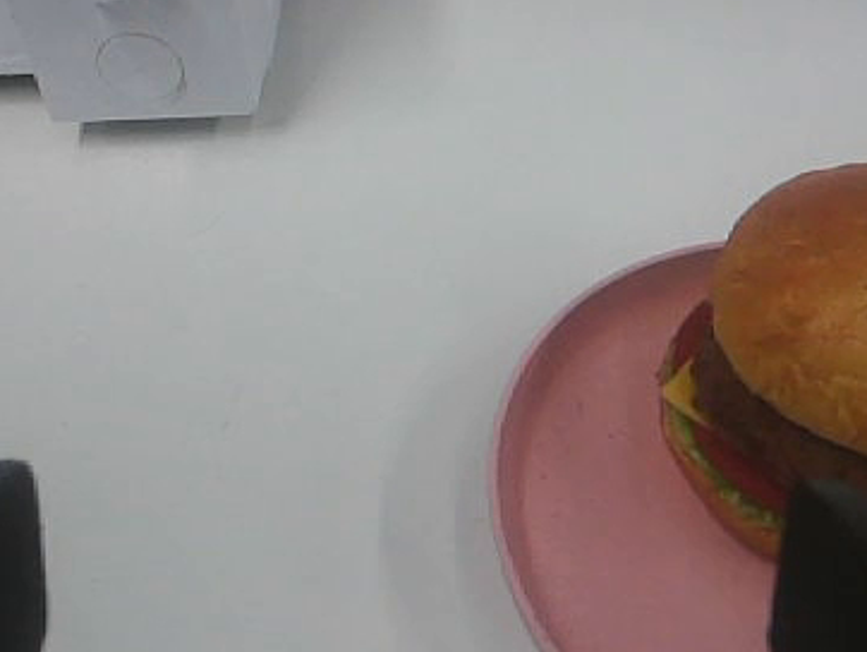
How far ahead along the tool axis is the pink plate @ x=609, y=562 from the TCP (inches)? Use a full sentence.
For the fingertips to be even with the pink plate @ x=609, y=562, the arm must advance 8 in.
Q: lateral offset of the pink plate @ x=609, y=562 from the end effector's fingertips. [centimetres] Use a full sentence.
For the fingers to line up with the pink plate @ x=609, y=562, the hand should shift 6 cm right.
